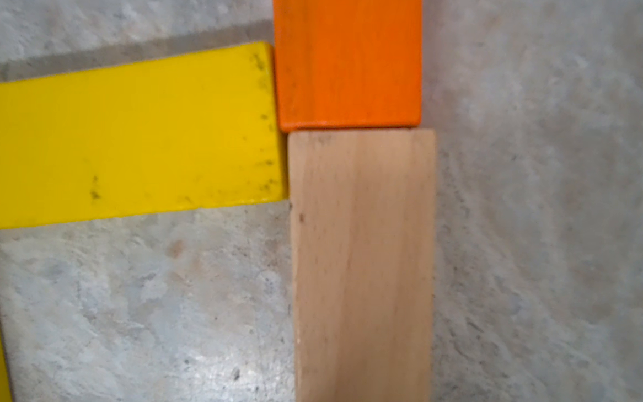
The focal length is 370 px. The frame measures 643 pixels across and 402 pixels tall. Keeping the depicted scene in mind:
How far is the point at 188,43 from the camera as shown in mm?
97

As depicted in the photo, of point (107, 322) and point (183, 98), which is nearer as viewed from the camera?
point (183, 98)

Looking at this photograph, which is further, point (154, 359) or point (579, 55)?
point (154, 359)

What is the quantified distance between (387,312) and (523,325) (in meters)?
0.04

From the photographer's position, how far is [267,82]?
7.8 cm

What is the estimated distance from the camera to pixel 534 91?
82 millimetres

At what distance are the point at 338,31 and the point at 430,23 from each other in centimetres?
2.6

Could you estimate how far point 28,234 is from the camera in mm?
112

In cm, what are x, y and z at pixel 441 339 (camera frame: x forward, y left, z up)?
(8.9, -3.1, -3.3)

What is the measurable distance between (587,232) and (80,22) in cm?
13.4

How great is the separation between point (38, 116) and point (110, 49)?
0.94 inches

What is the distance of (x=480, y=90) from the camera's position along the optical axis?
3.32 inches

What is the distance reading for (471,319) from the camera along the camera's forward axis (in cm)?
8.7

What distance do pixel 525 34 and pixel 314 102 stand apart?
50 millimetres

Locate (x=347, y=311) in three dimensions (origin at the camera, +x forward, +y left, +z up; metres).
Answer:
(0.076, -0.006, -0.022)

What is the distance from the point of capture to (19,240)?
11.3 centimetres

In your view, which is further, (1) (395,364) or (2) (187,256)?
(2) (187,256)

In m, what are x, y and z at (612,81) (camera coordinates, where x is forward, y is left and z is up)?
(0.078, -0.064, 0.024)

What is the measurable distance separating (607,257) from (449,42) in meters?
0.06

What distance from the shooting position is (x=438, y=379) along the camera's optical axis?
0.09m

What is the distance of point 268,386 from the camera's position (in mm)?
100
